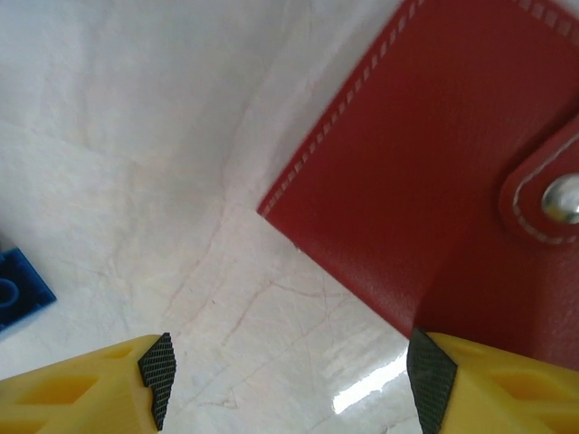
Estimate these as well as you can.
Which is at less depth: point (303, 228) or point (572, 240)? Answer: Point (572, 240).
distance camera point (525, 80) Answer: 0.073m.
Depth estimate for point (79, 118), please. Answer: 0.130m.
From the camera's point of view, is point (383, 216) more than 0.04m away? Answer yes or no. Answer: Yes.
Point (465, 410) and point (200, 175): which one is nearer to the camera? Answer: Point (465, 410).
